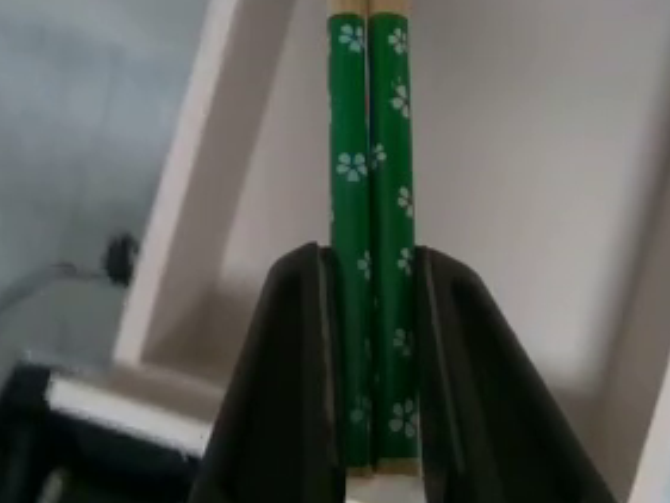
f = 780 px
1. Which one is closer to the lens, the pulled-out drawer at (556, 227) or point (65, 108), in this image?
The pulled-out drawer at (556, 227)
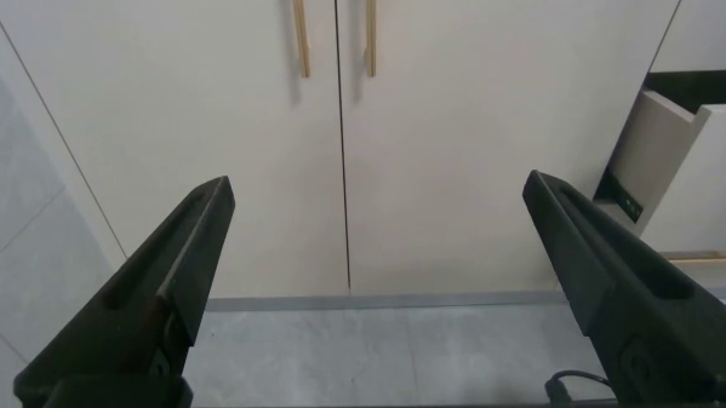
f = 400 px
2. Which one is closer to the lens, the grey floor at (329, 345) or the double cabinet doors at (450, 165), in this image?
The double cabinet doors
